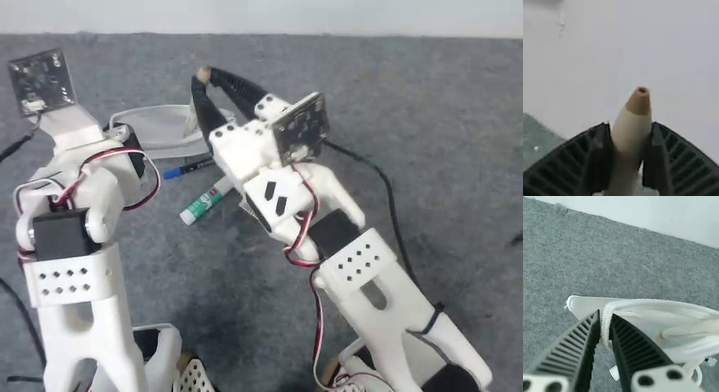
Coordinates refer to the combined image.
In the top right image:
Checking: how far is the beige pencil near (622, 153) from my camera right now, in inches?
The beige pencil near (622, 153) sits 5.0 in from the camera.

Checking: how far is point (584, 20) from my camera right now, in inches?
Point (584, 20) sits 24.2 in from the camera.

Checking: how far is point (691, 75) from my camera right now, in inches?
Point (691, 75) sits 20.4 in from the camera.

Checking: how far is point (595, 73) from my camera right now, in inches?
Point (595, 73) sits 24.8 in from the camera.

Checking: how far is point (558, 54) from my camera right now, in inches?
Point (558, 54) sits 26.7 in from the camera.

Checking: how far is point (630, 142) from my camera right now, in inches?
Point (630, 142) sits 4.9 in from the camera.

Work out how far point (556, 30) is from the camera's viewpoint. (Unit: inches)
Point (556, 30) sits 26.1 in from the camera.

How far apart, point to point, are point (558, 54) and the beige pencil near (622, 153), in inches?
distance from point (558, 54) to the beige pencil near (622, 153) is roughly 22.3 in

